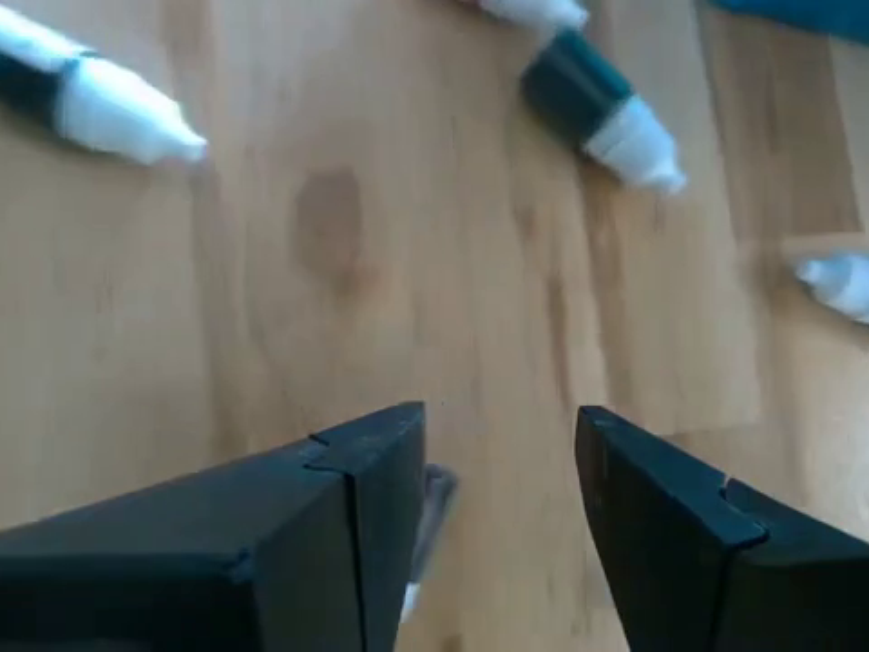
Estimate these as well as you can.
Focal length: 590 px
**What's the distance from my viewpoint to the small dark food coloring bottle at pixel <580, 96> in millimeters?**
143 millimetres

**How wide is the small dark food coloring bottle at pixel <580, 96>, for grasping purposes in millimeters?**
18 millimetres

**So how long's the small dark food coloring bottle at pixel <580, 96> in millimeters?**
48 millimetres

